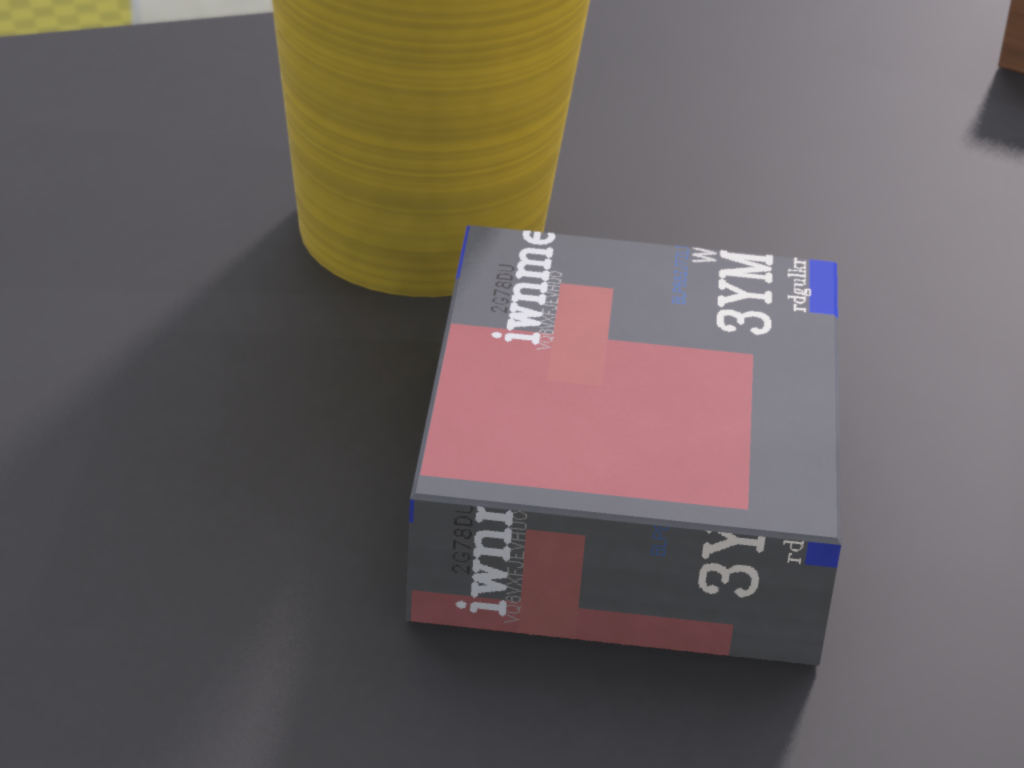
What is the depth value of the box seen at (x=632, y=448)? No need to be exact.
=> The estimated depth of the box seen at (x=632, y=448) from the camera is 16 in.
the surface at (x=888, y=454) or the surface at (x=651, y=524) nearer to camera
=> In this photo, of the surface at (x=888, y=454) and the surface at (x=651, y=524), the one closer to the camera is the surface at (x=651, y=524).
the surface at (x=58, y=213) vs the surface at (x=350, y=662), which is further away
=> When the surface at (x=58, y=213) and the surface at (x=350, y=662) are compared by camera distance, the farther is the surface at (x=58, y=213).
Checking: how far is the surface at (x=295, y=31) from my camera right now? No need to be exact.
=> The range from the camera to the surface at (x=295, y=31) is 19 in.
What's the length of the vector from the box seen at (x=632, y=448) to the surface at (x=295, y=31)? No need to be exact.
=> The distance of the box seen at (x=632, y=448) from the surface at (x=295, y=31) is about 5 in.
